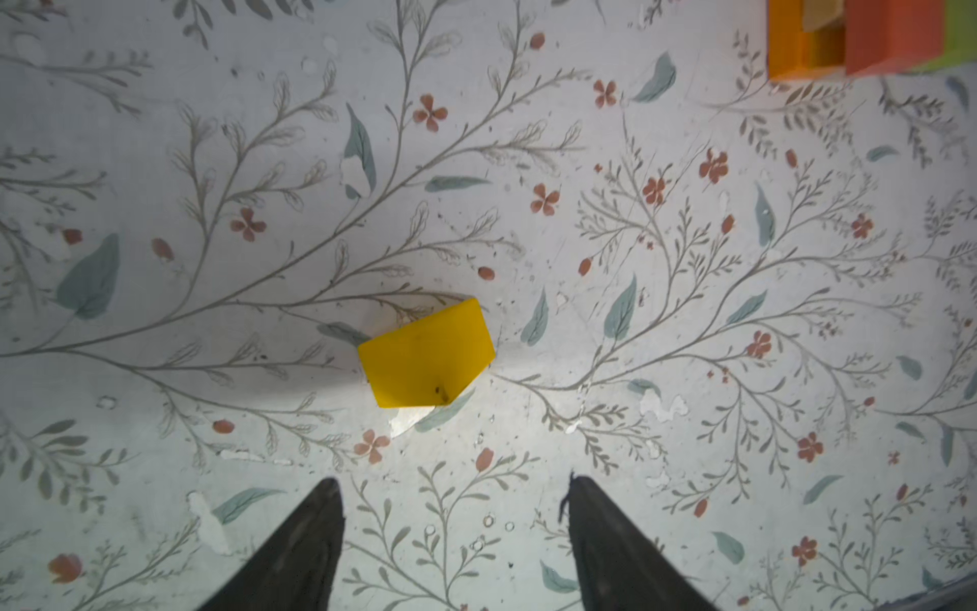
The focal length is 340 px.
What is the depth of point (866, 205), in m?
0.195
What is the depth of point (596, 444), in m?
0.179
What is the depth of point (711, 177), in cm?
17.6
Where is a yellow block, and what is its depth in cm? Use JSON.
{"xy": [422, 363], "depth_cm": 13.1}
